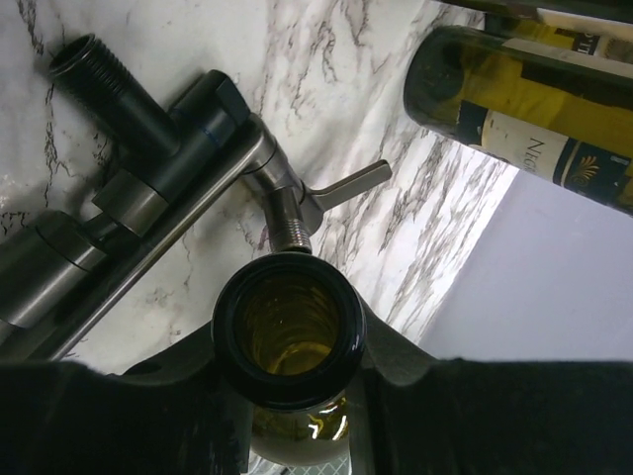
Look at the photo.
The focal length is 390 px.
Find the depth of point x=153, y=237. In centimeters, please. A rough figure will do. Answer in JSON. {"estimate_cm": 17}
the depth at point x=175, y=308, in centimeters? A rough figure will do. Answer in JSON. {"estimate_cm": 23}
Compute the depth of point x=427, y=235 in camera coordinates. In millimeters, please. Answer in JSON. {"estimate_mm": 471}
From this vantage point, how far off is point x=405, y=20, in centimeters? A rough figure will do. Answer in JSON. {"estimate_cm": 25}
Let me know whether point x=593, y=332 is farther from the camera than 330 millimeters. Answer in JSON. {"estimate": true}
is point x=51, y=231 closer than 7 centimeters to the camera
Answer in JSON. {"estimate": false}
